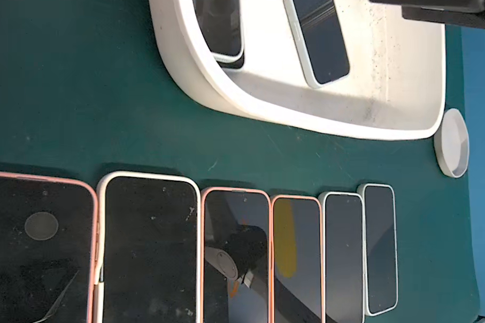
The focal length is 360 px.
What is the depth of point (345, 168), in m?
0.418
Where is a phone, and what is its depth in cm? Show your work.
Position in the image: (148, 282)
Edge pixels: (98, 293), (200, 295)
Apparent size = √((200 − 98)² + (295 − 293)²) = 102 px
Real size ≈ 7.4 cm
Depth = focal length × real size ÷ apparent size = 360 × 7.4 ÷ 102 = 26.1 cm
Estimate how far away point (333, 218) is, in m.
0.394
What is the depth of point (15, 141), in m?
0.210
